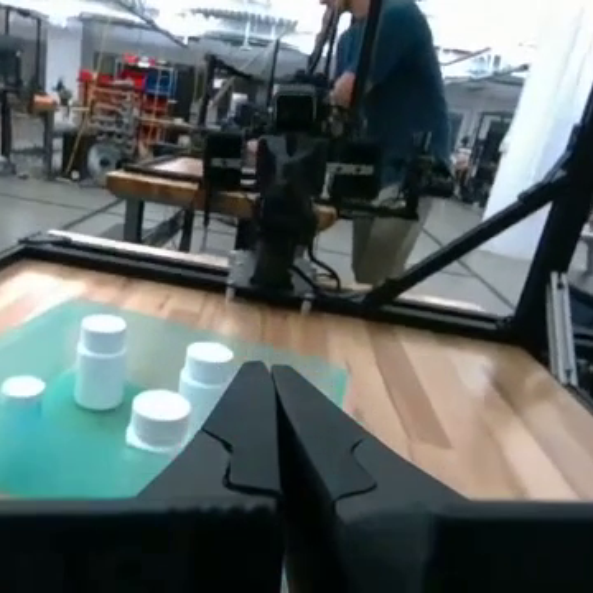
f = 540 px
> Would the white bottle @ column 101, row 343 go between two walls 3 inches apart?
Yes
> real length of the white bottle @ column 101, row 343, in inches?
About 3.2 inches
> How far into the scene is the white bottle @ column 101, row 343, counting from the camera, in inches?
About 16.9 inches
